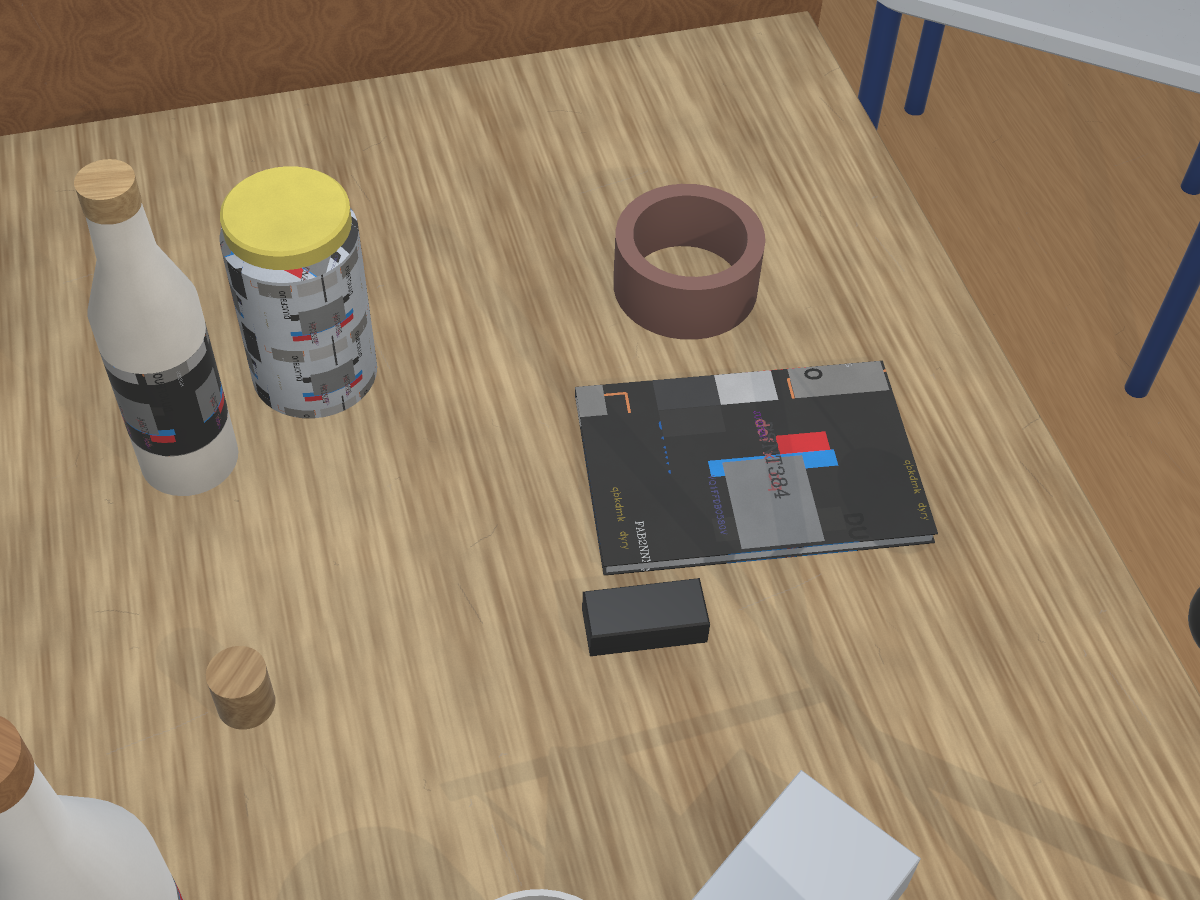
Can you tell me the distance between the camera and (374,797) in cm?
82.8

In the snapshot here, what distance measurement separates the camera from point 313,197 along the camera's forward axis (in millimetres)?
893

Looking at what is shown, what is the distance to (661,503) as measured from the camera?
0.937m

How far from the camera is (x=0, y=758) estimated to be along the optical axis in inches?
20.08

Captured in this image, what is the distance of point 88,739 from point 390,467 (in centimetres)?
24.0

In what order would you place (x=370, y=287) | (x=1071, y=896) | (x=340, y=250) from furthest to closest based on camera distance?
(x=370, y=287) → (x=340, y=250) → (x=1071, y=896)

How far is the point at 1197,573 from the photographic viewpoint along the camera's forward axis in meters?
1.675

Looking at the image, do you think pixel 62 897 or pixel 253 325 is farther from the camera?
pixel 253 325

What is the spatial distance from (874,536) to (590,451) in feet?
0.593

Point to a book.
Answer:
(749,467)

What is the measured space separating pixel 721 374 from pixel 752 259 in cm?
7.9

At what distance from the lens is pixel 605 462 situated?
3.135ft

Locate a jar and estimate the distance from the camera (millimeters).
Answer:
[299,290], 885 millimeters

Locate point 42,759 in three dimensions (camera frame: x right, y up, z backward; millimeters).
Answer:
(-301, -167, -836)

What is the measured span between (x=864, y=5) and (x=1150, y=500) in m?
0.919

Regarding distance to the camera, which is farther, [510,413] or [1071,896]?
[510,413]

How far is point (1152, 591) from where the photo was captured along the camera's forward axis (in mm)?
1660

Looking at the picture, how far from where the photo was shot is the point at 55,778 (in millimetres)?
830

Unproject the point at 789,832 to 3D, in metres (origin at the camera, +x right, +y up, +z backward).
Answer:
(0.095, -0.193, -0.779)
